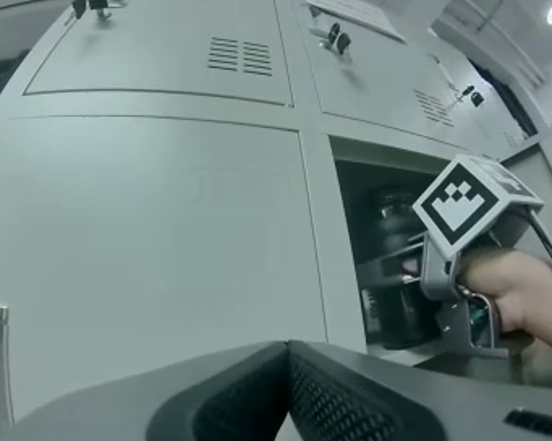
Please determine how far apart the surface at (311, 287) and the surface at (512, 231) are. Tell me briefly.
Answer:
About 20.5 centimetres, straight-line.
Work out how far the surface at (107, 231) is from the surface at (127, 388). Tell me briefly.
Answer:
11.3 centimetres
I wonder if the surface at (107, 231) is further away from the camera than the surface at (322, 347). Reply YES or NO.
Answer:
YES
